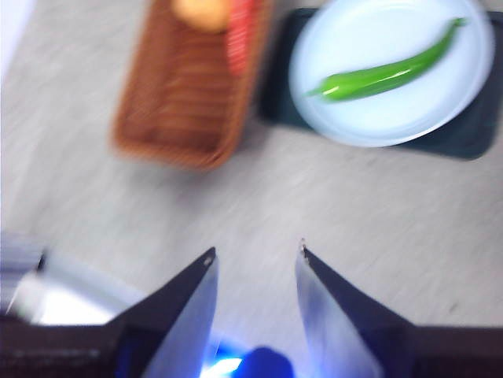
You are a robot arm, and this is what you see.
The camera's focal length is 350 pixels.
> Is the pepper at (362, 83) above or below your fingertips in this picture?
Above
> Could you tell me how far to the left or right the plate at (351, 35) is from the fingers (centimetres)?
11.3 centimetres right
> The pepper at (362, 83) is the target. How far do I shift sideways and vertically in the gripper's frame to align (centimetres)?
11.4 centimetres right and 3.8 centimetres up
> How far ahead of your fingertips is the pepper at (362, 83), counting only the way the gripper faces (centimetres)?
29.7 centimetres
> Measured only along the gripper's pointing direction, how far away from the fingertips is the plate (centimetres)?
36.3 centimetres
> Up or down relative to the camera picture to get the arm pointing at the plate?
Up
